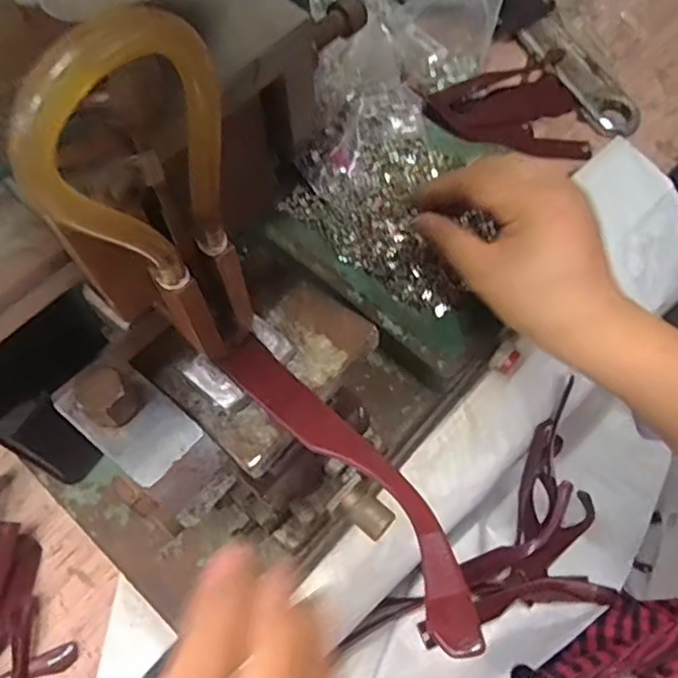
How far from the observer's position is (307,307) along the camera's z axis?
0.897 ft

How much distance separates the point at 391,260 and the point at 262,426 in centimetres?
20.5

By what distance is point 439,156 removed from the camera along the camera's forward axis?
448mm

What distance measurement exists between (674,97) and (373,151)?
1.078 ft

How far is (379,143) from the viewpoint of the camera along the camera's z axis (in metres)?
0.44

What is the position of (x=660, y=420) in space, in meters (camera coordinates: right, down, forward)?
(0.178, 0.045, 0.349)

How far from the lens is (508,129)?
21.61 inches

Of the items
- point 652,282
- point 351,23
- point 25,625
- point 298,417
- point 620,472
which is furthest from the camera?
point 620,472

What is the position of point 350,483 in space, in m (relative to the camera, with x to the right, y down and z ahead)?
(0.006, 0.078, 0.340)

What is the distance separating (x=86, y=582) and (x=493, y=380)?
0.978 ft

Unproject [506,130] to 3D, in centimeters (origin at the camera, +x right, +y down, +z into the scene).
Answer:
(14.5, -18.0, 54.7)

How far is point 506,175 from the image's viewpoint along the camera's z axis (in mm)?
344

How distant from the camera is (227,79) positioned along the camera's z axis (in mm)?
175

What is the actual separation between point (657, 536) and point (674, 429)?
0.86 m

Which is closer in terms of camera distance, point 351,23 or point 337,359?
point 351,23

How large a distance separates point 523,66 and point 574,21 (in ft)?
0.31

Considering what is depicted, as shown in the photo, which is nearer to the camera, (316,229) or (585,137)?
(316,229)

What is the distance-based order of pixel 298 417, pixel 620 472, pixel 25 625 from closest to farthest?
pixel 298 417
pixel 25 625
pixel 620 472

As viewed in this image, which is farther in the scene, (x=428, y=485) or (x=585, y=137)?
(x=585, y=137)

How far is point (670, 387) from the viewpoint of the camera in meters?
0.33

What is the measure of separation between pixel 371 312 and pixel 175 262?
21.9 cm

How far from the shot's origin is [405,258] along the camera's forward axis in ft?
1.38

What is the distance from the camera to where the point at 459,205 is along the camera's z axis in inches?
14.16
